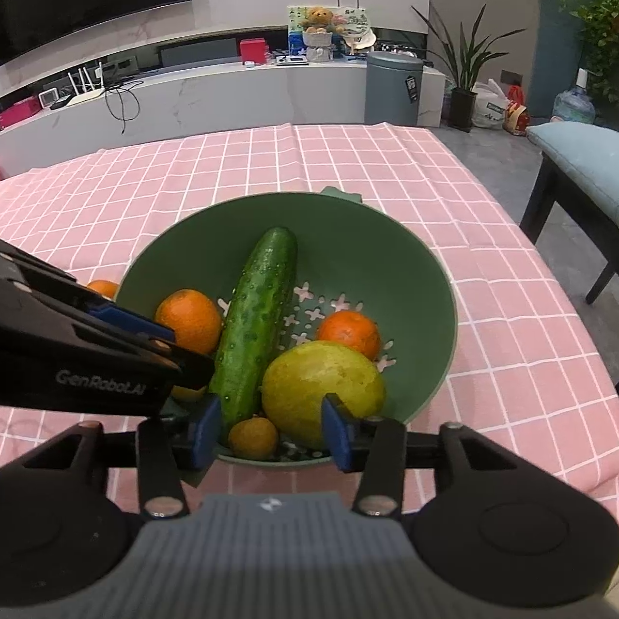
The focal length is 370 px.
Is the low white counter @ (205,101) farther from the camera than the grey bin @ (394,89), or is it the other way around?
The low white counter.
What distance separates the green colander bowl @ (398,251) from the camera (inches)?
8.9 in.
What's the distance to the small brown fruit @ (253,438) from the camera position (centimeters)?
18.2 cm.
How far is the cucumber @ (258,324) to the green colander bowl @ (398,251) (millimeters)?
102 mm.
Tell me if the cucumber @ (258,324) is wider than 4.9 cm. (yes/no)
No.
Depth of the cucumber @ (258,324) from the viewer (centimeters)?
21.5 cm.
